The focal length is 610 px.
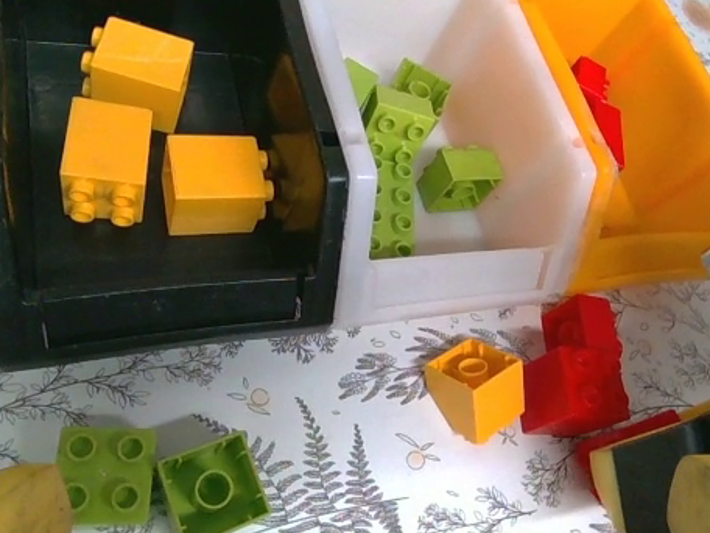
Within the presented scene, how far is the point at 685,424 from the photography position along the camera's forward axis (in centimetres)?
21.2

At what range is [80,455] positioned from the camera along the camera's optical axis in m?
0.20

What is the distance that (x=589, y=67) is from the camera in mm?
383

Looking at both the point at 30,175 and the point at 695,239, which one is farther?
the point at 695,239

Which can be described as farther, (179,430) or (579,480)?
(579,480)

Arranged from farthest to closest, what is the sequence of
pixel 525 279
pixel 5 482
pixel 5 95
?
pixel 525 279, pixel 5 95, pixel 5 482

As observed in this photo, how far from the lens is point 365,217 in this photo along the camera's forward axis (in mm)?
231

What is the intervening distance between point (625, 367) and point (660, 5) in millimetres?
217

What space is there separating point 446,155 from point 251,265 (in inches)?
4.42

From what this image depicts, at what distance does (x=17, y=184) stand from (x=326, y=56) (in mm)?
124

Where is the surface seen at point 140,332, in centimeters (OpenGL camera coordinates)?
(-7.6, -2.4, -21.6)

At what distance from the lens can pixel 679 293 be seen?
0.37 meters

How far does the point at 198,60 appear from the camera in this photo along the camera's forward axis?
317 millimetres

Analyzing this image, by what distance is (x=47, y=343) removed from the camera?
0.665 ft

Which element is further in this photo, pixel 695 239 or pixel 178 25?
pixel 695 239

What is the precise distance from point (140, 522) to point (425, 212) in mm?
202

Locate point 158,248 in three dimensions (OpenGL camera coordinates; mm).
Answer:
(-86, 8, -264)

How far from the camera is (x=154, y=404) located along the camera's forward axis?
0.24 m

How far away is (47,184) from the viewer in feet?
0.85

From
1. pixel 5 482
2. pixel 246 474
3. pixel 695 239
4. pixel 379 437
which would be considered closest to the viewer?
pixel 5 482

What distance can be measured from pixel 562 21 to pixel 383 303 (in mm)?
232

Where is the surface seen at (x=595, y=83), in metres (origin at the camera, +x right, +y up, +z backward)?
(0.151, 0.115, -0.377)

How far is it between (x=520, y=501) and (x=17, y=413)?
212 mm
